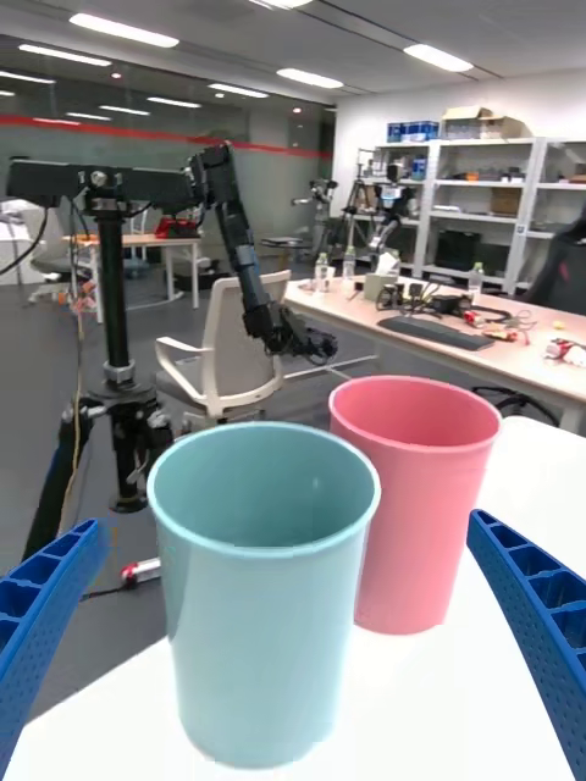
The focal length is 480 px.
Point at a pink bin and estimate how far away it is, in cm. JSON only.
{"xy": [413, 500], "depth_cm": 41.2}
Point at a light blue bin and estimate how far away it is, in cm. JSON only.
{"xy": [263, 574], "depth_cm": 27.8}
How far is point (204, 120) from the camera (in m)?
6.86
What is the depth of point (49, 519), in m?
0.71
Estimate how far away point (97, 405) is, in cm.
69.1
